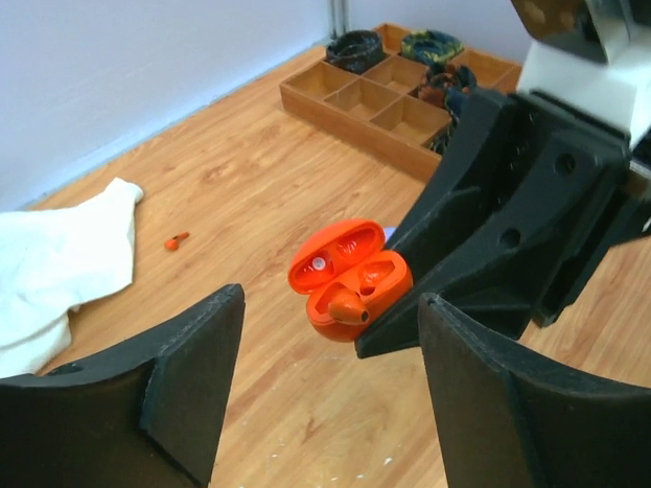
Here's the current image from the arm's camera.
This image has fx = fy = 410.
Which is closer: the point at (260, 398), the point at (316, 138)?
[1] the point at (316, 138)
[2] the point at (260, 398)
2
Estimate how far from the lens the point at (198, 155) is.
[1] 90.5 cm
[2] 133.3 cm
[3] 41.7 cm
[4] 61.5 cm
4
Is the point at (296, 317) in excess of 28 cm from the lens?
[1] No
[2] Yes
2
What's the camera's distance to the point at (429, 160)?
[1] 158.0 cm
[2] 279.4 cm
[3] 50.5 cm
[4] 89.4 cm
3
How far into the scene is the point at (35, 309), counting from the camera?
[1] 21.3 cm
[2] 10.9 cm
[3] 5.6 cm
[4] 41.5 cm
4
Distance between the point at (198, 155) and the point at (520, 393) please
[1] 29.4 cm
[2] 61.1 cm
[3] 6.8 cm
[4] 14.1 cm
2
From the camera, how far is the point at (520, 393)?
[1] 3.5 cm
[2] 6.9 cm
2
